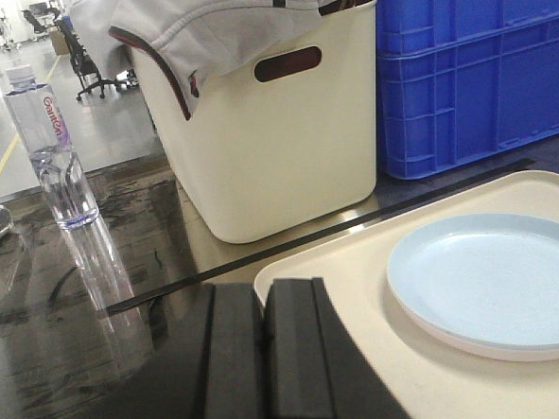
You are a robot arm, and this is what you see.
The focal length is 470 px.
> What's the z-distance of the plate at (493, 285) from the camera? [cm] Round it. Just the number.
41
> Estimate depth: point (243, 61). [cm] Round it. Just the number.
39
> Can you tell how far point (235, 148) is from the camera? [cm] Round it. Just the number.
48
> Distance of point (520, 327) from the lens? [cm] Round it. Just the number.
37
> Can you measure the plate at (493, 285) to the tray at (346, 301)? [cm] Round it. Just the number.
13
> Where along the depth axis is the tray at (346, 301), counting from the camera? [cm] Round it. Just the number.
44
